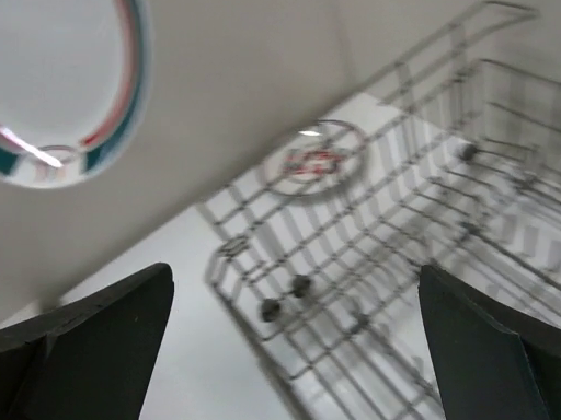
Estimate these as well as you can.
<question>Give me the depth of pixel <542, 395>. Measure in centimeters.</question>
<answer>6.6 centimetres</answer>
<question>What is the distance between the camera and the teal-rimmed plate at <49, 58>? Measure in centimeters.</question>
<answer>31.7 centimetres</answer>
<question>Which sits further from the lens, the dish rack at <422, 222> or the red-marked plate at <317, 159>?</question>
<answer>the red-marked plate</answer>
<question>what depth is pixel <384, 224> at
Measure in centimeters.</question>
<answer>63.4 centimetres</answer>
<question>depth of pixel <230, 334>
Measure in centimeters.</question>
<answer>60.3 centimetres</answer>
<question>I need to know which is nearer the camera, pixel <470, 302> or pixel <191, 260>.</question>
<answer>pixel <470, 302></answer>
